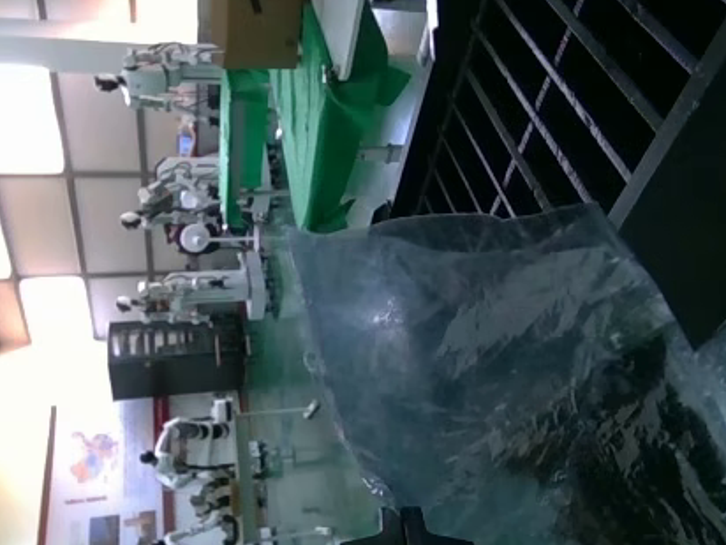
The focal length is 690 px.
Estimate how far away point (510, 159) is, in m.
0.608
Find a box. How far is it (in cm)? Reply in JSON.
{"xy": [258, 41], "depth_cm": 194.2}
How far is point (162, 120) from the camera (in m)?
7.018
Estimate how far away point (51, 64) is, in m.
5.975
